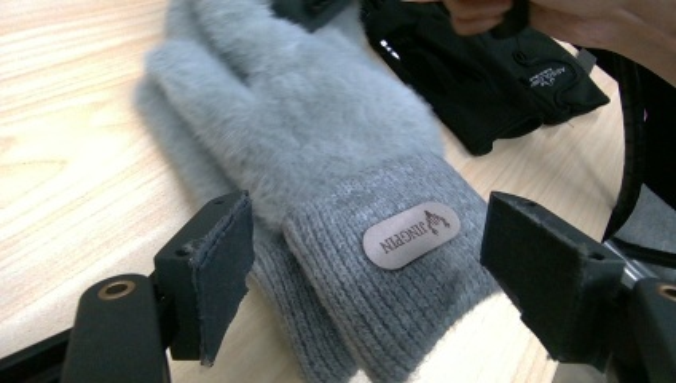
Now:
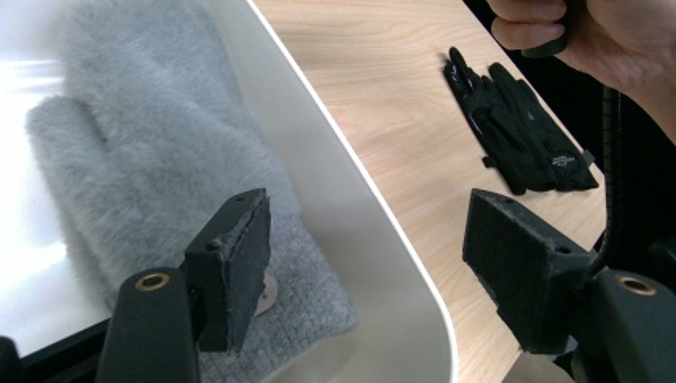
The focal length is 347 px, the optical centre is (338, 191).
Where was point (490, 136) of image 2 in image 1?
[420, 69]
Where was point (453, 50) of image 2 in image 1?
out of view
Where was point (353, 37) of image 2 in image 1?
out of view
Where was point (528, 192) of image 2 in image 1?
[498, 143]
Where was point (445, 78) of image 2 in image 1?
out of view
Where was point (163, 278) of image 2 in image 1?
on the gripper
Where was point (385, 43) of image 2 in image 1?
out of view
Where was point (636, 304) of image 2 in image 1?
on the gripper
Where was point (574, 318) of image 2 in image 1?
on the gripper
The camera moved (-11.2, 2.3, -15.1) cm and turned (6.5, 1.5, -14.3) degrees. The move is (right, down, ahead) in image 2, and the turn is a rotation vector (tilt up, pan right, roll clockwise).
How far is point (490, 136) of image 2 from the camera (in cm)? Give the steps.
Match in image 1: (420, 69)
Lens distortion: small
With the camera's turn undone = (420, 69) rotated by (-6.5, -1.5, 14.3) degrees = (430, 134)
Parallax in x = 430 − 490 = -60 px
Pixels from centre = 430 − 338 = 92 px
Depth = (focal length × move right − pixels from centre × move ahead) ÷ parallax = (347 × (-11.2) − 92 × (-15.1)) ÷ (-60) = (-3886.4 − (-1389.2)) ÷ (-60) = -2497.2 ÷ (-60) = 41.6 cm
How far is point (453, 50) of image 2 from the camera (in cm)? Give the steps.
Match in image 1: out of view, so can't triangulate
Depth by eye ≈ 45.9 cm
